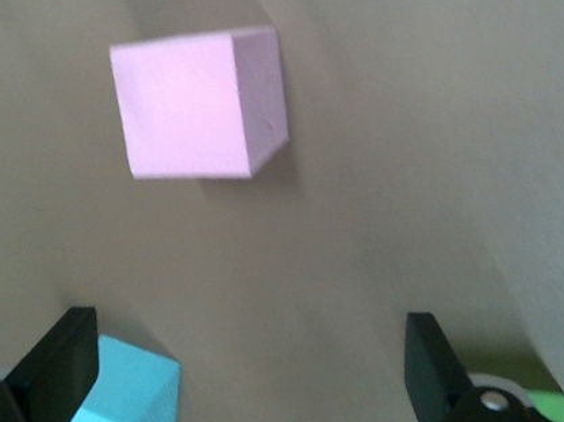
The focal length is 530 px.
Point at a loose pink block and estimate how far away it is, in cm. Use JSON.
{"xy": [198, 102], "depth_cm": 22.7}
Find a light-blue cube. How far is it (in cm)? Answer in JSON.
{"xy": [125, 406], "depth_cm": 30.8}
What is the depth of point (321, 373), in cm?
31.9
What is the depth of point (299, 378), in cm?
32.4
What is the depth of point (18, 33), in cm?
31.9
